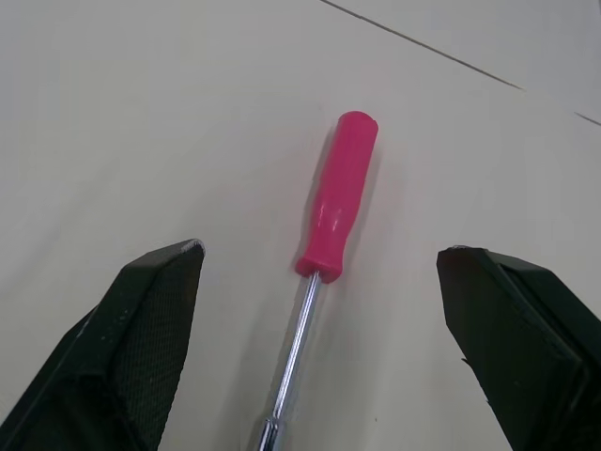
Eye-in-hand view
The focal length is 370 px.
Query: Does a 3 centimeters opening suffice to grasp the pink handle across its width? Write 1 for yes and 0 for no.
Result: 1
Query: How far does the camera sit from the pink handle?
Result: 15.6 centimeters
